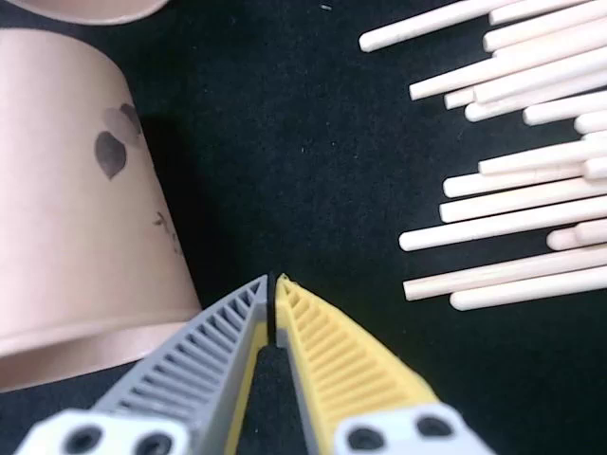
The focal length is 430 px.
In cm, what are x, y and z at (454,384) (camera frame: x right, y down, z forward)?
(4.6, 4.6, 12.4)

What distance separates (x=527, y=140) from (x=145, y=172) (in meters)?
0.11

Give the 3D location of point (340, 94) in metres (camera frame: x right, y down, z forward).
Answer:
(0.015, -0.041, 0.139)

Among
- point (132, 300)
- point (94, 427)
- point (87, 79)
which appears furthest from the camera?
point (87, 79)

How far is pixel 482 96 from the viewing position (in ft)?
0.40

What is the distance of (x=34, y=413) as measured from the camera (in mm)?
153

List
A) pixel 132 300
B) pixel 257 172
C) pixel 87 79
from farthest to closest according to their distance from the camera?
pixel 257 172, pixel 87 79, pixel 132 300

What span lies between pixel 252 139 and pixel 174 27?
0.05 metres

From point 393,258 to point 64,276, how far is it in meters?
0.09

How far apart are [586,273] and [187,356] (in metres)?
0.11

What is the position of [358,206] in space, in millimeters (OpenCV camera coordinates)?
(21, -5, 135)

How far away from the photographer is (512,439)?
119 mm

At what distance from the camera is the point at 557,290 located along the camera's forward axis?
118mm

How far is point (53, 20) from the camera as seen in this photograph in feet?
0.55

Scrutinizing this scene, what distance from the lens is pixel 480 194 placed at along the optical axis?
0.415ft

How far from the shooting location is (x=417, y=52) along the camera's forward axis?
135 millimetres

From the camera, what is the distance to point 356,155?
0.14 meters

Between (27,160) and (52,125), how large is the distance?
11 millimetres

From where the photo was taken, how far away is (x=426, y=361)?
126mm

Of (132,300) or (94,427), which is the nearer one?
(94,427)

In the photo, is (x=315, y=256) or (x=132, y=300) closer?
(x=132, y=300)

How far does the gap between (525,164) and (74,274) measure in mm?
116

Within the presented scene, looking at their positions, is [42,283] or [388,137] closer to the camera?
[42,283]
